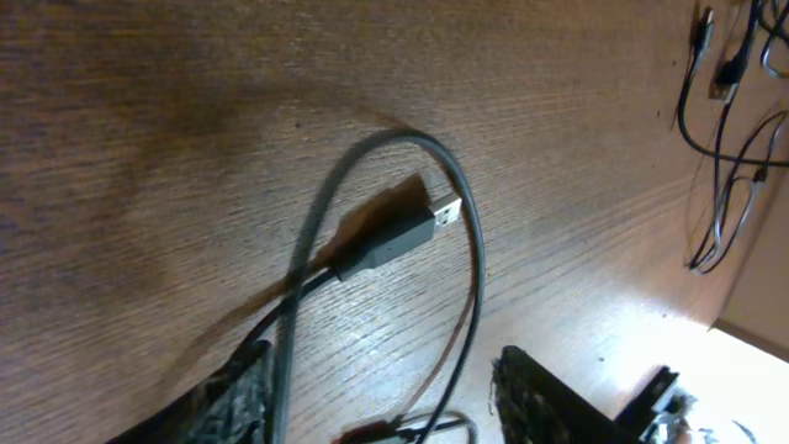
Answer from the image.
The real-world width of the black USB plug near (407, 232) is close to 1.3 cm.
